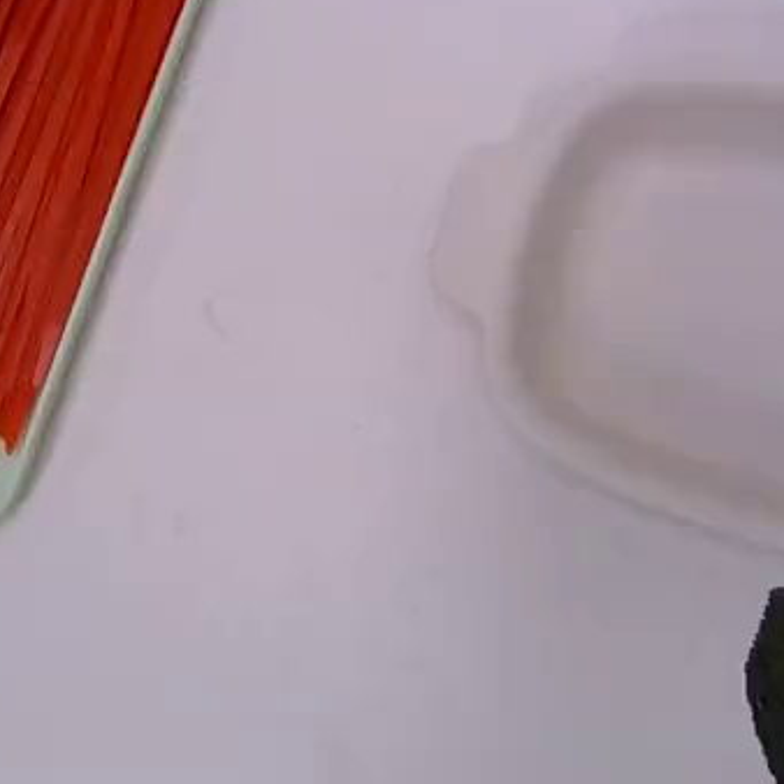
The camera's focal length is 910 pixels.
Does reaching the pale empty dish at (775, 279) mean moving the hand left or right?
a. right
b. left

a

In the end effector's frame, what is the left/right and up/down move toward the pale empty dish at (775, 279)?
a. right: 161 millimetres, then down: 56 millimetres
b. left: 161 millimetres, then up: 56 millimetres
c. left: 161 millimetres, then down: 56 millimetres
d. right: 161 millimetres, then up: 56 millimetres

a

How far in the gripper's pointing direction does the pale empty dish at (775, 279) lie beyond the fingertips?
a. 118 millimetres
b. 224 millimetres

b

